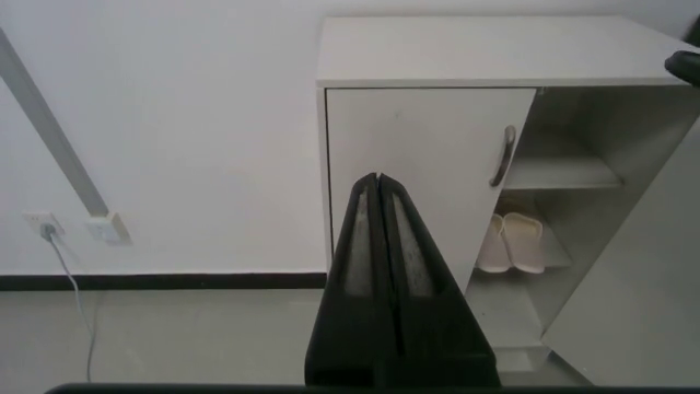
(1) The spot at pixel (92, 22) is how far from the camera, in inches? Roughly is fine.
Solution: 25
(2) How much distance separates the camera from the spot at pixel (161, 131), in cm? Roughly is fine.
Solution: 79
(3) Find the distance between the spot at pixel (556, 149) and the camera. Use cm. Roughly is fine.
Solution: 72
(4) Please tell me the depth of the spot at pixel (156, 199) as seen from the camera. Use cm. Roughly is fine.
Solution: 91
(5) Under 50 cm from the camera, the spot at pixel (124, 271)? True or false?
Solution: false
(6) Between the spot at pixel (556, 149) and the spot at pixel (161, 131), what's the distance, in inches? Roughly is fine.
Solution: 33
